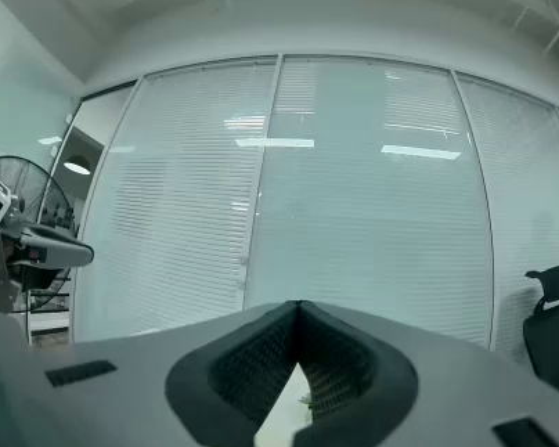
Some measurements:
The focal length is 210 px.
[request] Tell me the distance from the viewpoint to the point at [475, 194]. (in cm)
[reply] 70cm
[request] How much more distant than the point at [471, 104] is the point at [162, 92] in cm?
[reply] 38cm
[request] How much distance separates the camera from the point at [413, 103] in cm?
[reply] 82cm
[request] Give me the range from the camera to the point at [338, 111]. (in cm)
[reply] 88cm
